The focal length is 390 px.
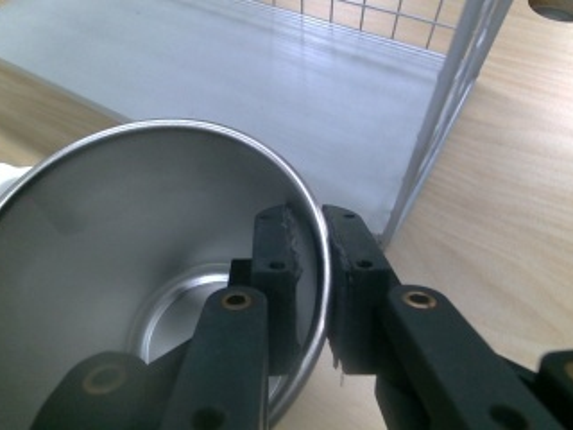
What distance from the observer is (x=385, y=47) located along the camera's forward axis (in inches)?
11.06

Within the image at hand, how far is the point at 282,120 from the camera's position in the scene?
9.71 inches

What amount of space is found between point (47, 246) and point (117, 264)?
3.3 cm

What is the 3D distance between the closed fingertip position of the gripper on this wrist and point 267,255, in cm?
3.0

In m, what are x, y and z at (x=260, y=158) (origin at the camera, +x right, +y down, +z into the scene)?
(-0.008, -0.018, 0.123)

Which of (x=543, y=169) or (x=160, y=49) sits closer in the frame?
(x=543, y=169)

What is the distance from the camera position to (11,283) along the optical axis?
0.114 m

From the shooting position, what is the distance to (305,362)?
81mm

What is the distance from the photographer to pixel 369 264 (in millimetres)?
81

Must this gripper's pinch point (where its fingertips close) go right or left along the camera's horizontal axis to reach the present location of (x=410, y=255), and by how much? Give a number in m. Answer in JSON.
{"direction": "right", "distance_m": 0.063}

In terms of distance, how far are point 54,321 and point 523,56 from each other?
1.105ft

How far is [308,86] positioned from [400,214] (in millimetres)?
127

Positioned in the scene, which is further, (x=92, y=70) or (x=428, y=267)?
(x=92, y=70)

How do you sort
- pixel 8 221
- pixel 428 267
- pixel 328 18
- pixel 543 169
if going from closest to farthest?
pixel 8 221, pixel 428 267, pixel 543 169, pixel 328 18

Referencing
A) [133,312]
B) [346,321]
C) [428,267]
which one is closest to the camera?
[346,321]

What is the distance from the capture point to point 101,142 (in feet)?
0.422

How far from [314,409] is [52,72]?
0.966ft

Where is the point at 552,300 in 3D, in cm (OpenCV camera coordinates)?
(13.1, 4.2, 19.6)

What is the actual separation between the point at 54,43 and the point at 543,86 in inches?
14.59

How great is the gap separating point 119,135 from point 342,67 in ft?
0.614

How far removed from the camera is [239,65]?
27.8 cm

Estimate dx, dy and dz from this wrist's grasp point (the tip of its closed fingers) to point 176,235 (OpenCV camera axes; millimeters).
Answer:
(-52, 3, 56)

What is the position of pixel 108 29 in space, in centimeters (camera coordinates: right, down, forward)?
(-14.7, -15.3, 31.2)

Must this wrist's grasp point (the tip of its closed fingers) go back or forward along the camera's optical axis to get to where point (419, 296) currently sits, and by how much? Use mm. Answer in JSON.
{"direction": "back", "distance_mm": 39}

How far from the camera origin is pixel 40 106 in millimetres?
289

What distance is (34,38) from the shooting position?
1.025 ft

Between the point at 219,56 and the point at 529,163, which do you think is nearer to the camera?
the point at 529,163
